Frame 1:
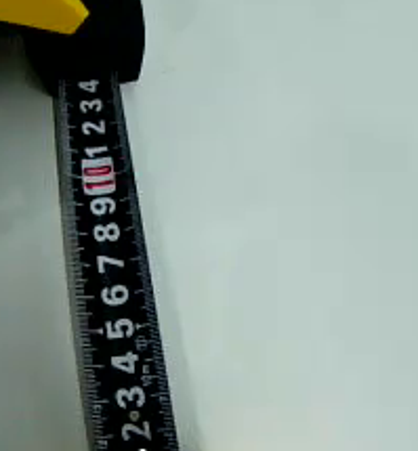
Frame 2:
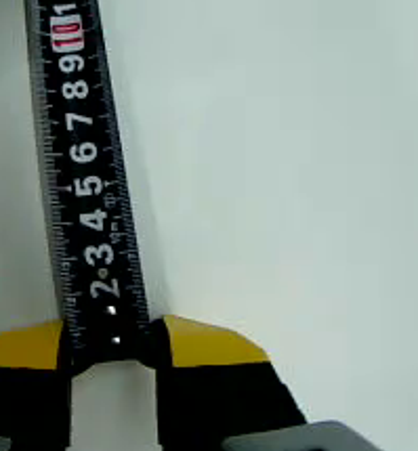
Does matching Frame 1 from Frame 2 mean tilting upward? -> yes
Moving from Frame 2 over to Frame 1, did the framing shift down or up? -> up
